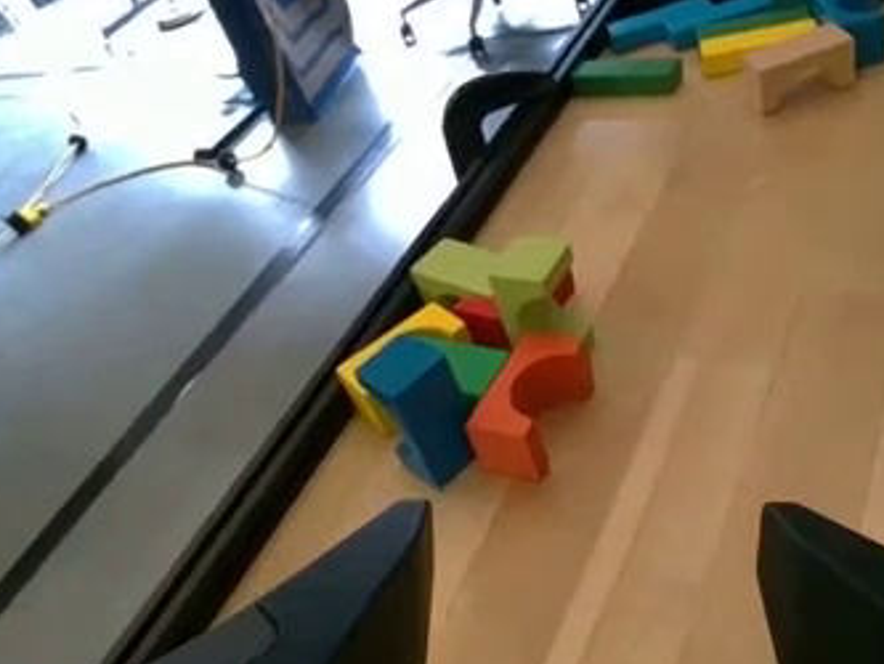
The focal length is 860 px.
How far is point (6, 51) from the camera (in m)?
4.064
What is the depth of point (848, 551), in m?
0.089
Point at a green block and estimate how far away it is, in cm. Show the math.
Pixel: (609, 75)
Endpoints: (572, 77), (680, 77)
Size in pixels = 680 − 572 = 108 px
Physical size ≈ 7.7 cm
Depth = focal length × physical size ÷ size in pixels = 860 × 7.7 ÷ 108 = 61.3 cm
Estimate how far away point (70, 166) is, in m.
3.170
